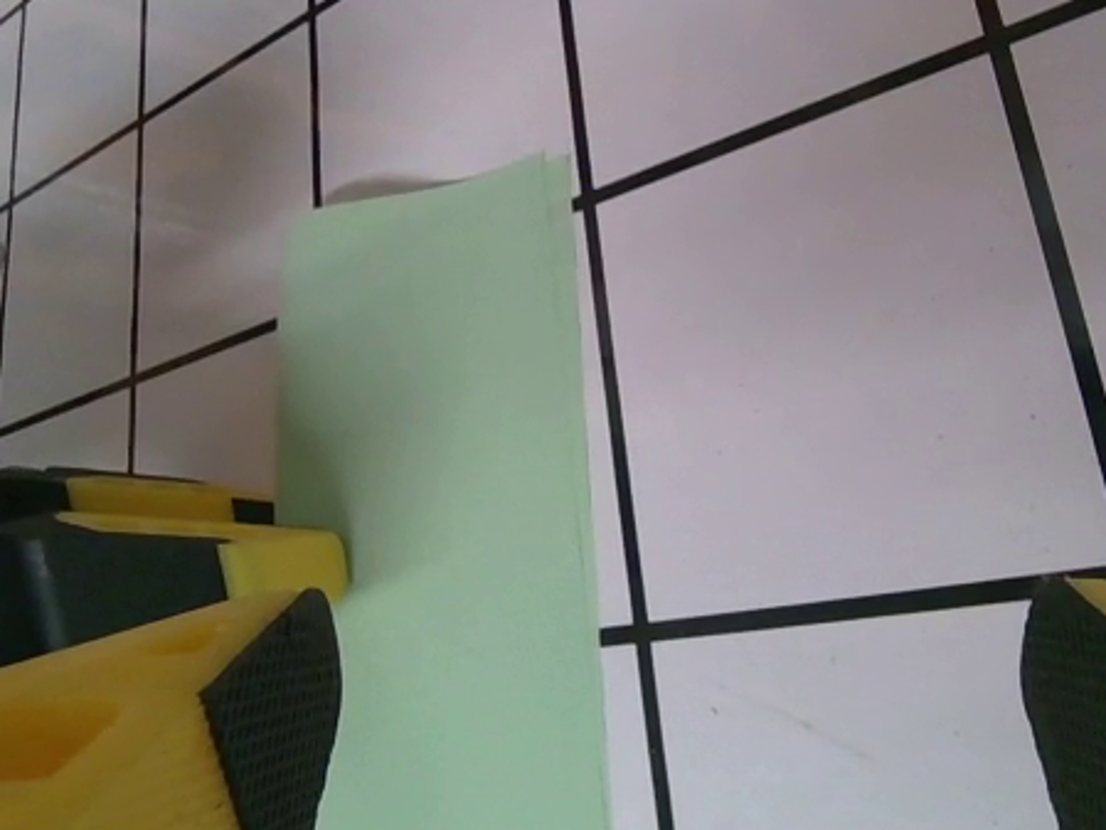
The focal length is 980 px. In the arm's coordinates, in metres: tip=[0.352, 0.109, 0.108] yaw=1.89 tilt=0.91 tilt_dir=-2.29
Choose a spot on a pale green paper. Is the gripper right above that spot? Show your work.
Pale green paper: pixel (432, 380)
Where the gripper would land: (982, 597)
Offset right in the picture ≈ -0.136 m
Offset up in the picture ≈ 0.054 m
Picture right, in the arm's axes = (cos(yaw), sin(yaw)) = (cos(1.89), sin(1.89)) = (-0.314, 0.949)
Picture up, in the arm's axes = (-sin(yaw), cos(yaw)) = (-0.949, -0.314)
Move = offset right × picture right + offset up × picture up = -0.136 × (-0.314, 0.949) + 0.054 × (-0.949, -0.314) = (-0.009, -0.146) m
Goal = tip + move = (0.352, 0.109) + (-0.009, -0.146) = (0.343, -0.037) m
Distance to move = √((-0.009)² + (-0.146)²) = 0.146 m
Lined up (within 0.02 m)? 0.146 ≥ 0.02, so no
